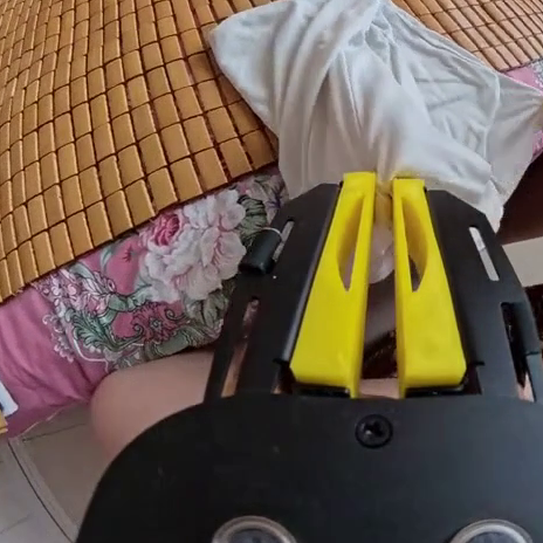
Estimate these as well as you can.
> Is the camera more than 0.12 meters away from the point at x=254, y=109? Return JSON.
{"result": true}
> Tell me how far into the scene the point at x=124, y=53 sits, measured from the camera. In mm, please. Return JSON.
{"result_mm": 311}
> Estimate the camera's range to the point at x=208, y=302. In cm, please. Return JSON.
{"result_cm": 28.7}
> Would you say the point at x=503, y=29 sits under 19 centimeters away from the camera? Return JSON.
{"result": false}
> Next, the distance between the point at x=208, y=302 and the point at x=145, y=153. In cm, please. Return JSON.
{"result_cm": 14.2}
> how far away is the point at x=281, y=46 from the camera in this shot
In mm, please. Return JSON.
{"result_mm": 257}
